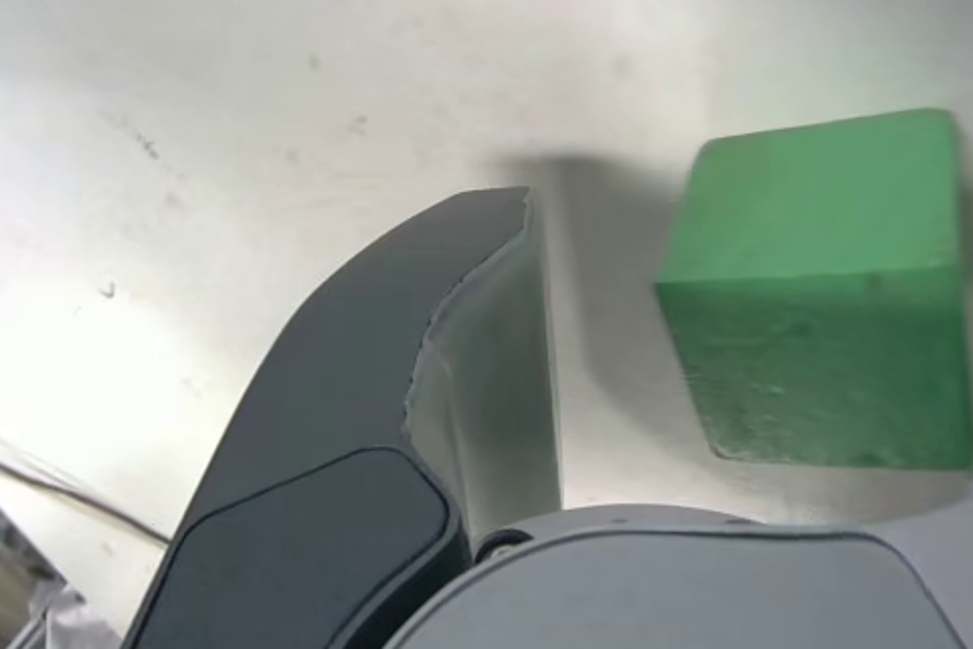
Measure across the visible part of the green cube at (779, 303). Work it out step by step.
Physical span ≈ 3.8 cm
Edge pixels: (661, 311), (964, 292)
Span in the image = √((964 − 661)² + (311 − 292)²) = 304 px
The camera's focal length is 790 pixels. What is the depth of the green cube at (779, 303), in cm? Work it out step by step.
Depth = focal length × physical span / span in the image = 790 × 3.8 / 304 = 9.9 cm
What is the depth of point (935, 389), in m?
0.103
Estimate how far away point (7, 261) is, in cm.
25.8
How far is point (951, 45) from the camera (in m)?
0.115
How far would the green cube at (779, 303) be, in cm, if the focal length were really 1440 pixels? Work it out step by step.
Depth = focal length × physical span / span in the image = 1440 × 3.8 / 304 = 18.0 cm
